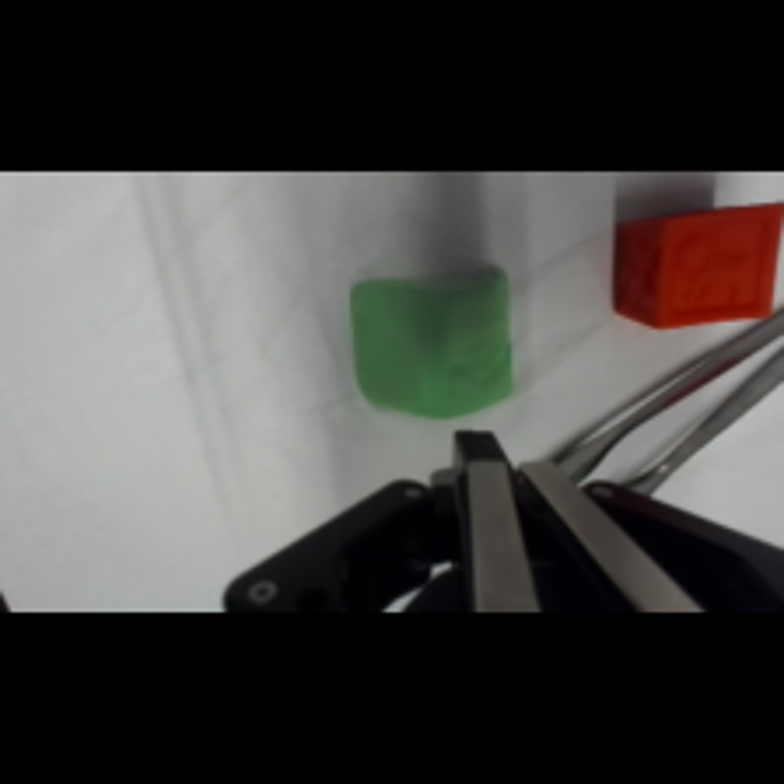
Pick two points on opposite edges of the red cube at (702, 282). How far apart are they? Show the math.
True span ≈ 5.3 cm
Endpoints: (694, 216), (707, 320)
Apparent span = sqrt((707 - 694)^2 + (320 - 216)^2) = 105 px
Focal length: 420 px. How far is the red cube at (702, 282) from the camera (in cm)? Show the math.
Depth = focal length * true span / apparent span = 420 * 5.3 / 105 = 21.2 cm
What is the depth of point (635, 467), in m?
0.30
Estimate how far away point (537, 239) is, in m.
0.25
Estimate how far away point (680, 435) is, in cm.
28.9
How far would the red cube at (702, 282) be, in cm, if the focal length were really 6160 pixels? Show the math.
Depth = focal length * true span / apparent span = 6160 * 5.3 / 105 = 310.9 cm
